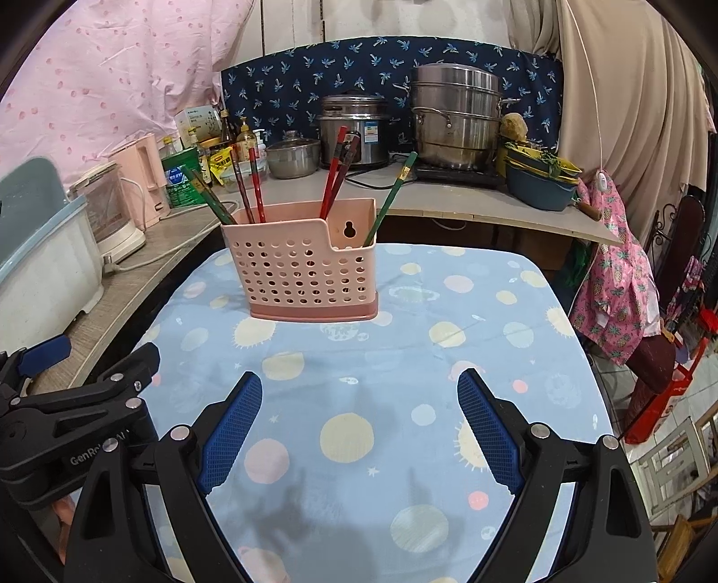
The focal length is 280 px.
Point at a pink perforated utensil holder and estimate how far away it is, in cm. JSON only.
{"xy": [303, 268], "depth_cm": 32.7}
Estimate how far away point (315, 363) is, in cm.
31.9
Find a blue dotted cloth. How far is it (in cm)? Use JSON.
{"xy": [360, 476], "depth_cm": 21.8}
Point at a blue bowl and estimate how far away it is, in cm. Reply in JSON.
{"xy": [539, 193], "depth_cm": 59.7}
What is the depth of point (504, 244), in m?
0.73
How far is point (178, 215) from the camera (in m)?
0.61
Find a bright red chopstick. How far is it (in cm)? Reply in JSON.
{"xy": [342, 128], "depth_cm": 26.8}
